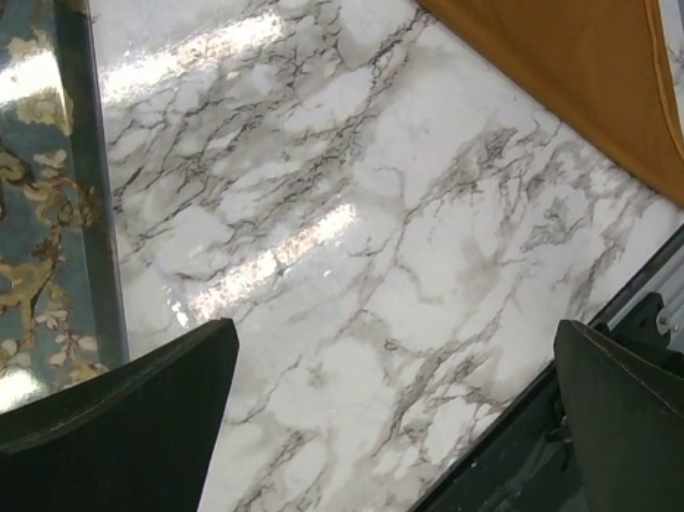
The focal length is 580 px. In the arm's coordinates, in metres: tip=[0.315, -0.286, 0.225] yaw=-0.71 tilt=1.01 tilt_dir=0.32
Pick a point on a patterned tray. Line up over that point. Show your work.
Patterned tray: at (34, 322)
Where the gripper would land: (166, 275)
Error right in the image ≈ -0.062 m
Error up in the image ≈ -0.018 m
Image right, in the arm's axes = (cos(yaw), sin(yaw)) = (cos(-0.71), sin(-0.71)) = (0.758, -0.652)
Image up, in the arm's axes = (-sin(yaw), cos(yaw)) = (0.652, 0.758)
Move = error right * image right + error up * image up = -0.062 * (0.758, -0.652) + (-0.018) * (0.652, 0.758) = (-0.059, 0.027) m
Target = tip + move = (0.315, -0.286) + (-0.059, 0.027) = (0.256, -0.259) m
Distance to move = sqrt((-0.059)^2 + 0.027^2) = 0.065 m
Lined up before the move (within 0.02 m)? 0.065 >= 0.02, so no
